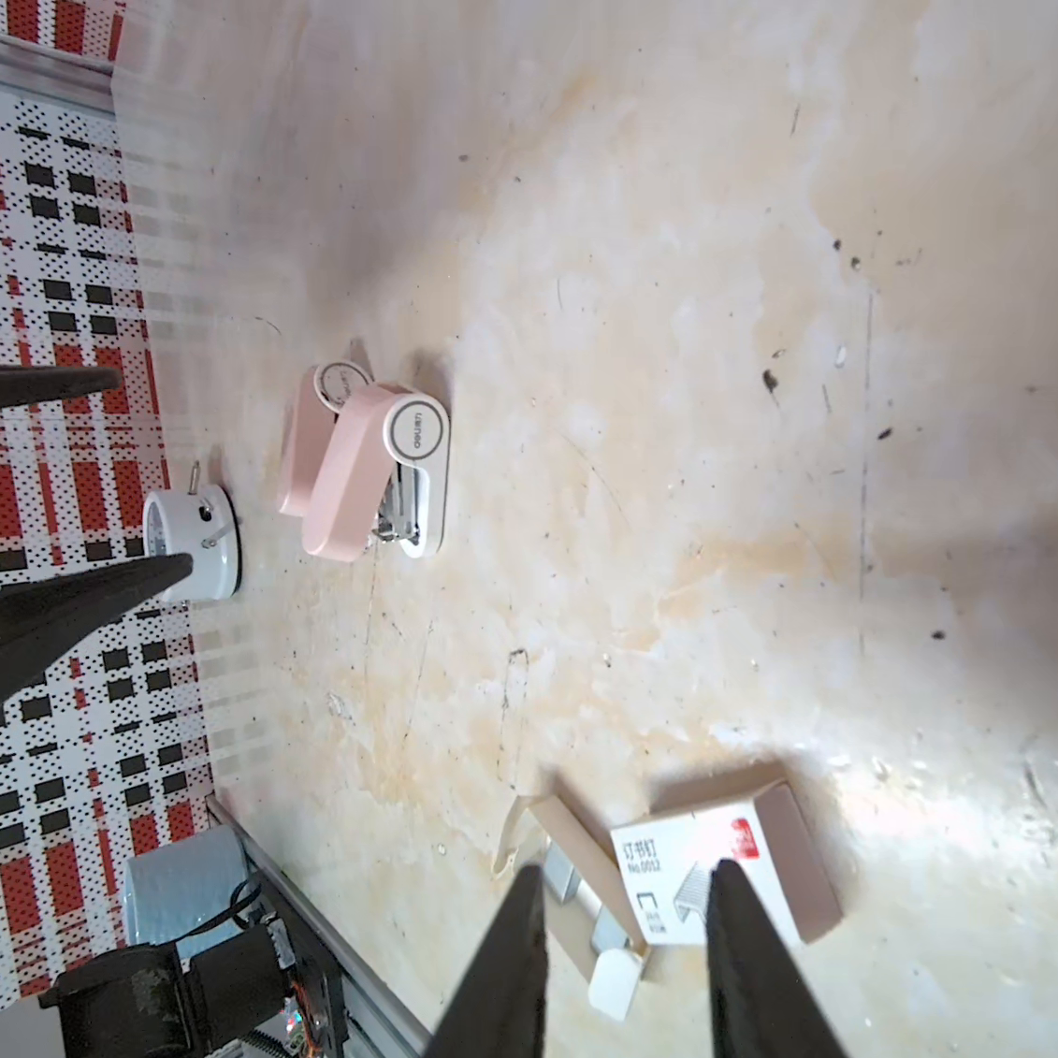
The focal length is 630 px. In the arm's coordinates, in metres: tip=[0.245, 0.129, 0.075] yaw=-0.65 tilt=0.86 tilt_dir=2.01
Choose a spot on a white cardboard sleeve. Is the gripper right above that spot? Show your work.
White cardboard sleeve: pixel (748, 828)
Going straight down, the gripper lands at: (832, 760)
Offset right in the image ≈ -0.013 m
Offset up in the image ≈ -0.015 m
Image right, in the arm's axes = (cos(yaw), sin(yaw)) = (cos(-0.65), sin(-0.65)) = (0.796, -0.605)
Image up, in the arm's axes = (-sin(yaw), cos(yaw)) = (0.605, 0.796)
Move = offset right × image right + offset up × image up = -0.013 × (0.796, -0.605) + (-0.015) × (0.605, 0.796) = (-0.019, -0.004) m
Goal = tip + move = (0.245, 0.129) + (-0.019, -0.004) = (0.226, 0.125) m
Distance to move = √((-0.019)² + (-0.004)²) = 0.019 m
Lined up (within 0.02 m)? 0.019 < 0.02, so yes
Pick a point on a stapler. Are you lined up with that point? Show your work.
Stapler: pixel (361, 481)
Going straight down, the gripper lands at: (832, 760)
Offset right in the image ≈ -0.167 m
Offset up in the image ≈ 0.059 m
Image right, in the arm's axes = (cos(yaw), sin(yaw)) = (cos(-0.65), sin(-0.65)) = (0.796, -0.605)
Image up, in the arm's axes = (-sin(yaw), cos(yaw)) = (0.605, 0.796)
Move = offset right × image right + offset up × image up = -0.167 × (0.796, -0.605) + 0.059 × (0.605, 0.796) = (-0.097, 0.148) m
Goal = tip + move = (0.245, 0.129) + (-0.097, 0.148) = (0.148, 0.277) m
Distance to move = √((-0.097)² + 0.148²) = 0.177 m
Lined up (within 0.02 m)? 0.177 ≥ 0.02, so no
